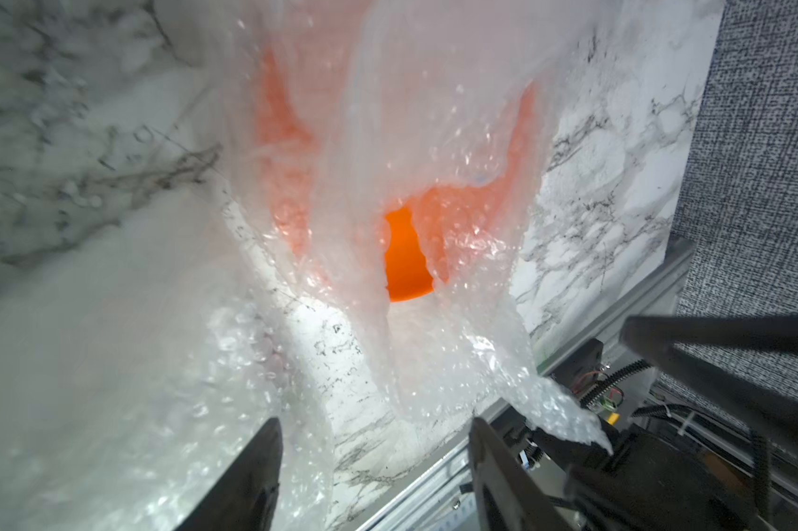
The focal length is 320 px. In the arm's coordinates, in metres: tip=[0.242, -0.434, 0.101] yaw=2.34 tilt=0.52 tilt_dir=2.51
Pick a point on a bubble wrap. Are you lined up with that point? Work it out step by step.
Bubble wrap: at (91, 403)
Where the gripper would land: (288, 303)
Error right in the image ~ -0.087 m
Error up in the image ~ -0.023 m
Image right, in the arm's axes = (cos(yaw), sin(yaw)) = (cos(2.34), sin(2.34)) = (-0.696, 0.718)
Image up, in the arm's axes = (-sin(yaw), cos(yaw)) = (-0.718, -0.696)
Move = error right * image right + error up * image up = -0.087 * (-0.696, 0.718) + (-0.023) * (-0.718, -0.696) = (0.077, -0.046) m
New position = tip + move = (0.242, -0.434) + (0.077, -0.046) = (0.319, -0.480) m
Length of the move = sqrt(0.077**2 + (-0.046)**2) = 0.090 m
Lined up (within 0.02 m)? 0.090 >= 0.02, so no
